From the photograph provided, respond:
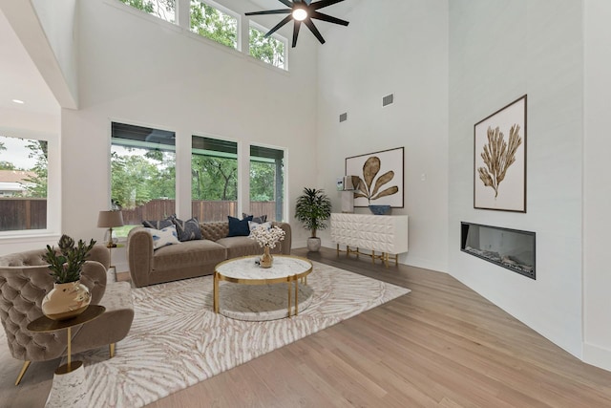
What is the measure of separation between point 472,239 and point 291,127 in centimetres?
475

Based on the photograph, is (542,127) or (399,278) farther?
(399,278)

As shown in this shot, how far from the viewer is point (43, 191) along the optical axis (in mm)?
5027

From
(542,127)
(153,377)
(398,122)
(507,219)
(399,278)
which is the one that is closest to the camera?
(153,377)

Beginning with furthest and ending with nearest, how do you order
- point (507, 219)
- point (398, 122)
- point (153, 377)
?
point (398, 122) > point (507, 219) > point (153, 377)

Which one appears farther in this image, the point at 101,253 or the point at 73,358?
the point at 101,253

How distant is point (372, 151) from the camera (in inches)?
219

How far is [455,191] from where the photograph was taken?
161 inches

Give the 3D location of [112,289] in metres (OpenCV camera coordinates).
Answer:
(-1.76, 0.78, 2.29)

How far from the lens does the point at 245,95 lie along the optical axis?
5789 millimetres

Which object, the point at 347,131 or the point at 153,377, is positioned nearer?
the point at 153,377

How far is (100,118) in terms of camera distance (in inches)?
165

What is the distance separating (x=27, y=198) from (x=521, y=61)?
8145mm

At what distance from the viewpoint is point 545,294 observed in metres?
2.31

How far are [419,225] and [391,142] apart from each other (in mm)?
1760

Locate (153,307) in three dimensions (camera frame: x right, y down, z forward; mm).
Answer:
(-1738, 1177, 2861)

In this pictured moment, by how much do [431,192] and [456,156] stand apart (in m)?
0.77

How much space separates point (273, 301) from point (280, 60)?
6049 mm

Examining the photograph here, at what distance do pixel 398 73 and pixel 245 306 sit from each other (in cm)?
508

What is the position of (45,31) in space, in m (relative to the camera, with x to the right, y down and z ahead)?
(-2.16, -1.44, 2.08)

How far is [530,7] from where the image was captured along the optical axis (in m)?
2.58

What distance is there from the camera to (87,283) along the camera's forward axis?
1.75m

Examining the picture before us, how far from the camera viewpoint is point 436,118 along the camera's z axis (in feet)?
14.6
